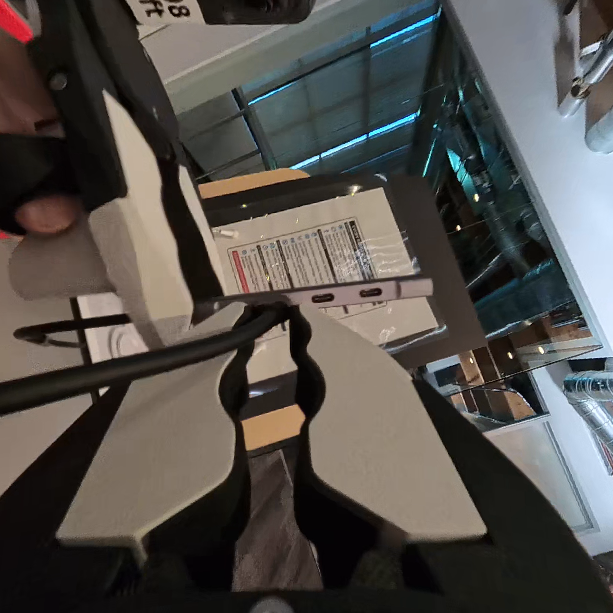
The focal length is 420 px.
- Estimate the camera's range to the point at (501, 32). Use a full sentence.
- Relative to the camera, the point at (501, 32) sits at a depth of 2.99 metres.
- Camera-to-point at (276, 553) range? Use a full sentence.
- Looking through the camera, the point at (276, 553) is about 2.95 metres away.
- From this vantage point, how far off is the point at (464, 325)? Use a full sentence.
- From the viewpoint of this photo, the point at (464, 325) is 0.65 metres away.
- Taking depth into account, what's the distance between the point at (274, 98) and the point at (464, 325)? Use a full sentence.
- Taking depth into account, the point at (274, 98) and the point at (464, 325) are 4.47 metres apart.
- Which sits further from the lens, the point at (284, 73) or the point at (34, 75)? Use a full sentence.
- Of the point at (34, 75) and the point at (284, 73), the more distant from the viewpoint is the point at (284, 73).
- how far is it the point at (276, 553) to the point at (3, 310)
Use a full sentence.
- Going straight from the point at (276, 553) to the point at (3, 310) covers 3.13 metres.
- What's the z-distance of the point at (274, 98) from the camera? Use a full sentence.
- The camera sees the point at (274, 98) at a depth of 4.51 metres.
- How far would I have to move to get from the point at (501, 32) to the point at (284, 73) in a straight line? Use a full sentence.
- The real-world distance between the point at (501, 32) and the point at (284, 73) is approximately 2.01 metres.
